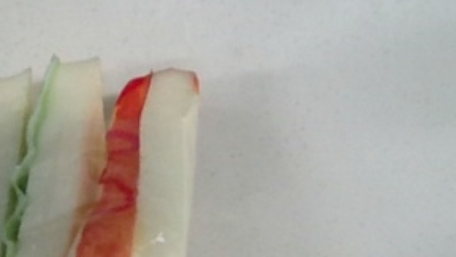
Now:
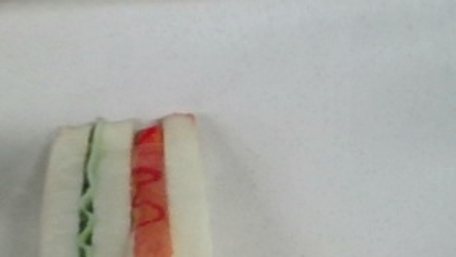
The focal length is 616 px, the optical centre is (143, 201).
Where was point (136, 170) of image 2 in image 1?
moved
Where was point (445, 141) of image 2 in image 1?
out of view
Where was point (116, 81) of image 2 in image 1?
[143, 29]
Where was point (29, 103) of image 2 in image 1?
[43, 59]
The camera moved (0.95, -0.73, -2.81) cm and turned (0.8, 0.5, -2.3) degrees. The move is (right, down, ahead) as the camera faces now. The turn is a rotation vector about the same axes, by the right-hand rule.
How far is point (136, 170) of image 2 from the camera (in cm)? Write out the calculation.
Same point in image 1: it moved, so can't triangulate
Depth by eye: about 19.0 cm
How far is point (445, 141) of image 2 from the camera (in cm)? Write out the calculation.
Same point in image 1: out of view, so can't triangulate
Depth by eye: about 21.5 cm
